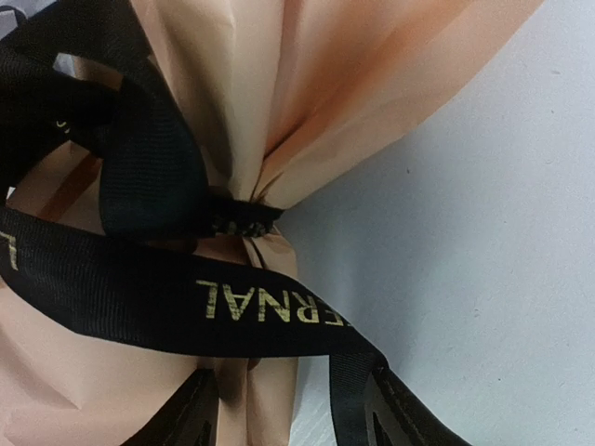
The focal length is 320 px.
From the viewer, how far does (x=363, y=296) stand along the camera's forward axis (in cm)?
12.1

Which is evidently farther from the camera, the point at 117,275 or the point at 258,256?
the point at 258,256

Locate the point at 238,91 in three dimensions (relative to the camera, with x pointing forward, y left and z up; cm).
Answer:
(8.4, 1.5, 3.7)

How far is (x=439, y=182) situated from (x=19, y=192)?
17.1 cm

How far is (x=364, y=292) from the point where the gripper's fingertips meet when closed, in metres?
0.04

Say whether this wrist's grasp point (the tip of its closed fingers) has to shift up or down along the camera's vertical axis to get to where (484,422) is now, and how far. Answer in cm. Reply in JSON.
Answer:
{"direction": "down", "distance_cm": 4.3}

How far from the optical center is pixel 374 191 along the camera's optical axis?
0.12m

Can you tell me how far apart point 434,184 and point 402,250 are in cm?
2.9

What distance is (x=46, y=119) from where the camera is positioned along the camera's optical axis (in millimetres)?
90

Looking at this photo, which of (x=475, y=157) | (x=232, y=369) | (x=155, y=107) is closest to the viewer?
(x=155, y=107)

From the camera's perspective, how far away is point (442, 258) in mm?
117

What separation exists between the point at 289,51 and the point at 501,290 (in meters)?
0.13

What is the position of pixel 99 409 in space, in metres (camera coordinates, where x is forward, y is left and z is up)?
(0.104, 0.082, -0.079)

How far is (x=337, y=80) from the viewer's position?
11.9cm

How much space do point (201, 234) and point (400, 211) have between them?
7.4 cm

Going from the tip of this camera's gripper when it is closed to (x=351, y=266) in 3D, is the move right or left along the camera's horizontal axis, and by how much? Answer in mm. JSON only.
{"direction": "right", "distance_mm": 21}

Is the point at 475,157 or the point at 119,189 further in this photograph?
the point at 475,157

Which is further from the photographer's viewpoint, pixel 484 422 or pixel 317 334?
pixel 484 422

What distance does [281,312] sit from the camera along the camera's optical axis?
0.09 m

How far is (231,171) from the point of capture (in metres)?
0.10

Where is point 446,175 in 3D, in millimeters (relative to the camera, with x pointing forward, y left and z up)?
(117, -62, 19)

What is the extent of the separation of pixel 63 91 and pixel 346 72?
0.11 m

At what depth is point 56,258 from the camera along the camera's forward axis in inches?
2.53

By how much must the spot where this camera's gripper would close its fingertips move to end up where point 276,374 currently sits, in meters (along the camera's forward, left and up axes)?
(0.014, 0.007, -0.004)

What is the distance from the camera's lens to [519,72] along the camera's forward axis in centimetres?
11.3

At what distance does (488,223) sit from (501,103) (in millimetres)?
54

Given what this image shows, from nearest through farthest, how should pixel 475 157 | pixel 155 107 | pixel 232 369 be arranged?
1. pixel 155 107
2. pixel 232 369
3. pixel 475 157
